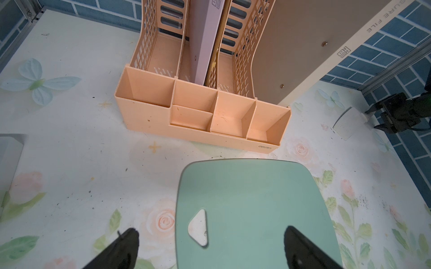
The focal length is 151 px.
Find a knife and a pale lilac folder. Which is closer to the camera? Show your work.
Knife: at (349, 124), depth ~ 51.7 cm
Pale lilac folder: at (204, 46), depth ~ 23.1 cm
Comparison: 23.1 < 51.7
Closer to the camera: pale lilac folder
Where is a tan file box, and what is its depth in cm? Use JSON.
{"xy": [303, 46], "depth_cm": 27.6}
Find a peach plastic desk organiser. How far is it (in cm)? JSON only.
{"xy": [202, 116], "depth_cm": 29.8}
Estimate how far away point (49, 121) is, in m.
0.277
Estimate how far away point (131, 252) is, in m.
0.084
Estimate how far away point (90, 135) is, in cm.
28.4
